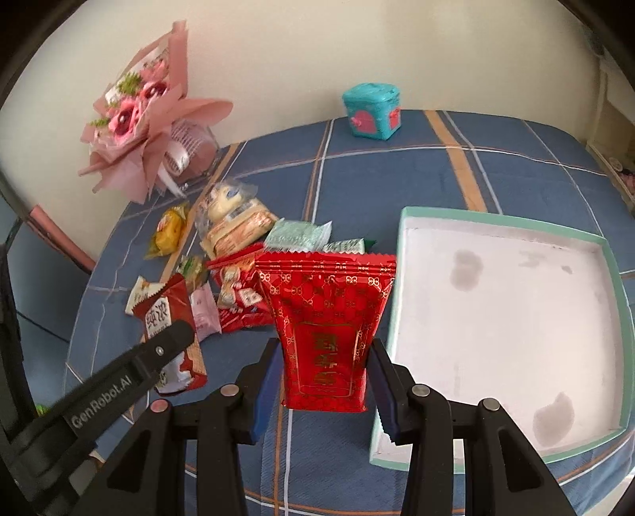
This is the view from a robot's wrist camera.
[request] Out of pixel (x=135, y=334) and pixel (x=283, y=260), which one is the farther away?
[reply] pixel (x=135, y=334)
[request] How far away from the viewer does pixel (x=330, y=194) sit, in inches? Just the number.
[reply] 12
[request] How far from the camera would you say pixel (x=189, y=352) is, in inches? Just the number.
[reply] 5
[request] What is the distance between the camera and pixel (x=451, y=239), in inches? Just the number.
[reply] 9
[request] Of the two, pixel (x=489, y=127) and pixel (x=338, y=263), which is closest to the camera?
[reply] pixel (x=338, y=263)
[request] From pixel (x=283, y=260), how far is pixel (x=189, y=352), in inches? Just the number.
[reply] 4
